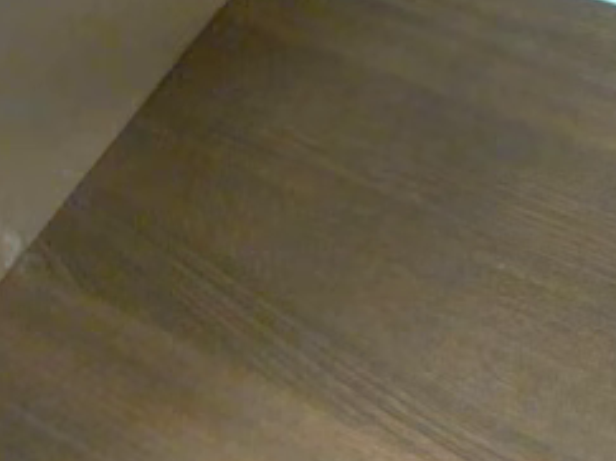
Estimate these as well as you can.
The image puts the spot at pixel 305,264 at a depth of 25.0 inches.
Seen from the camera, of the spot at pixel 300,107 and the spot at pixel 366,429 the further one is the spot at pixel 300,107.
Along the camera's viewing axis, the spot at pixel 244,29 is 30.6 inches out.
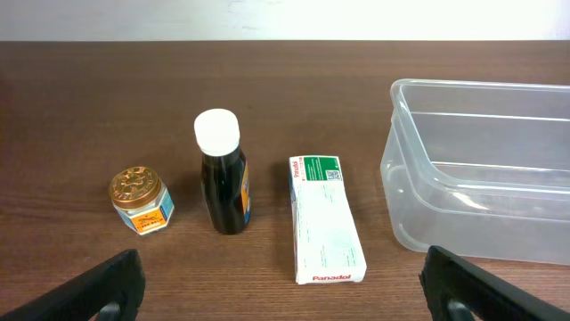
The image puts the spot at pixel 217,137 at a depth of 7.6 inches.
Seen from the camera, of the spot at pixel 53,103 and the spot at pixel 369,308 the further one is the spot at pixel 53,103.
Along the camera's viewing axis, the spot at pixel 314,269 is 8.4 inches out.
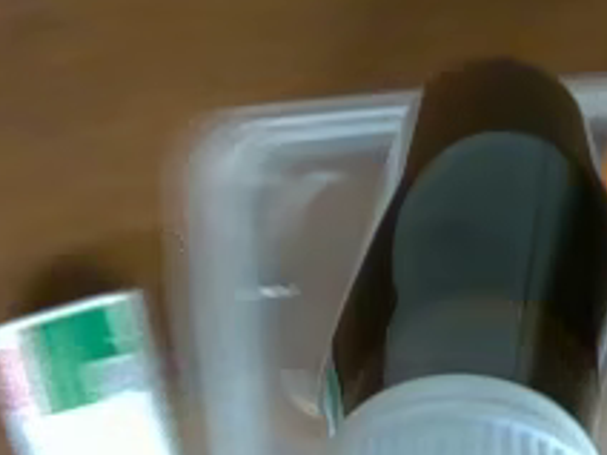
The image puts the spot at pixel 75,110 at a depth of 15.0 inches.
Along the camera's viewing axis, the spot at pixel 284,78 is 14.8 inches out.
